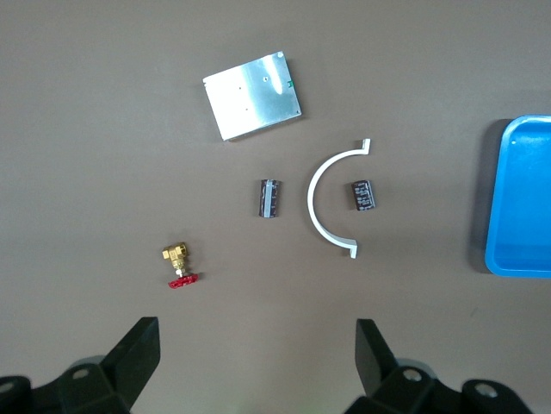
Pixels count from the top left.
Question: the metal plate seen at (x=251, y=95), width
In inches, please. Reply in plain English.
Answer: The width of the metal plate seen at (x=251, y=95) is 5.2 inches.

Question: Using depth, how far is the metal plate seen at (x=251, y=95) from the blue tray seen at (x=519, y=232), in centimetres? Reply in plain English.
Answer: The actual distance between the metal plate seen at (x=251, y=95) and the blue tray seen at (x=519, y=232) is close to 51.0 centimetres.

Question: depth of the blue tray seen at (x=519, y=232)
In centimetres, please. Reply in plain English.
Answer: Along the camera's viewing axis, the blue tray seen at (x=519, y=232) is 57.3 centimetres out.

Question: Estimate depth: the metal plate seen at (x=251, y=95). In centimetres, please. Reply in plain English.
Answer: From where the picture was taken, the metal plate seen at (x=251, y=95) is about 51.5 centimetres away.

